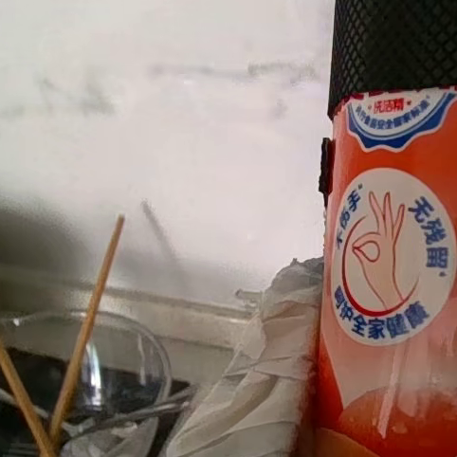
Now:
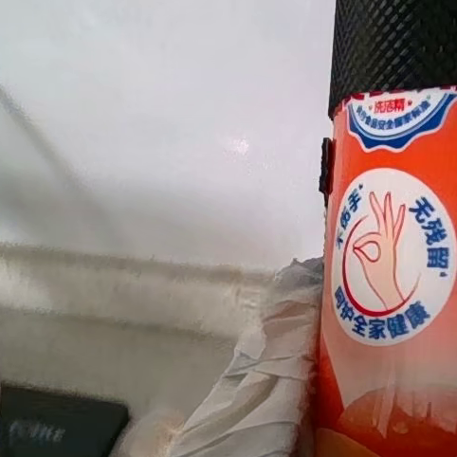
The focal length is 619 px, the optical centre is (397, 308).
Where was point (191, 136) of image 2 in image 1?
[249, 242]
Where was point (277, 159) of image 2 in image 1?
[293, 257]
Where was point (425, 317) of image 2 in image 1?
moved
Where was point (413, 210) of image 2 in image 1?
moved
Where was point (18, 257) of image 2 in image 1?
[122, 296]
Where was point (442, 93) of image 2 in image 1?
moved
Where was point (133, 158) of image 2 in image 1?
[213, 249]
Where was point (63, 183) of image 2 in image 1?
[166, 257]
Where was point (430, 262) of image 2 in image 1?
moved
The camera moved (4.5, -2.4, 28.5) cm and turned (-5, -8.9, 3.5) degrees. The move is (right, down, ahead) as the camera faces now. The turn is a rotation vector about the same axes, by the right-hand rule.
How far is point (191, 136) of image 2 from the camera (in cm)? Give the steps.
Same point in image 1: (249, 242)
Lens distortion: small
With the camera's turn undone = (249, 242) rotated by (5, 8.9, -3.5) degrees = (341, 195)
Disparity in x = 341 - 191 = 150 px
Pixels from centre = 341 - 397 = -56 px
Depth = (focal length × move right - pixels from centre × move ahead) / disparity = (619 × 4.5 - (-56) × 28.5) / 150 = (2785.5 - (-1596)) / 150 = 4381.5 / 150 = 29.2 cm
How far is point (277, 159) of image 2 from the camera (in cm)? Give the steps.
Same point in image 1: (293, 257)
Lens distortion: small
With the camera's turn undone = (293, 257) rotated by (5, 8.9, -3.5) degrees = (385, 207)
Disparity in x = 385 - 277 = 108 px
Pixels from centre = 385 - 397 = -12 px
Depth = (focal length × move right - pixels from centre × move ahead) / disparity = (619 × 4.5 - (-12) × 28.5) / 108 = (2785.5 - (-342)) / 108 = 3127.5 / 108 = 29.0 cm
